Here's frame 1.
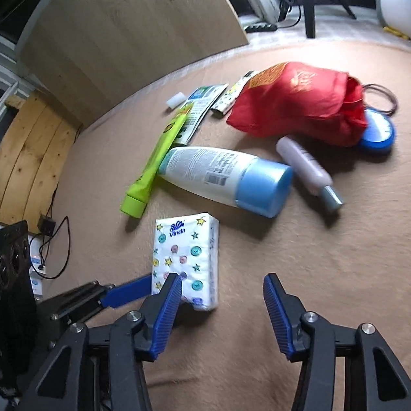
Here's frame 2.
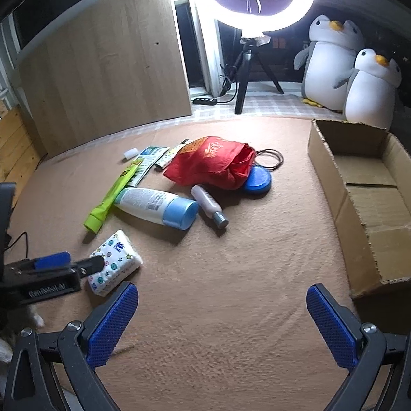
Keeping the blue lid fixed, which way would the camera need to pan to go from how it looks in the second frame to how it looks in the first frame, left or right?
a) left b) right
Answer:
a
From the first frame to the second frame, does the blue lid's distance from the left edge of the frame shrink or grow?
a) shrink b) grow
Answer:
a
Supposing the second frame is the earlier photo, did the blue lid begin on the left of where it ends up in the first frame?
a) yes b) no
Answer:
a
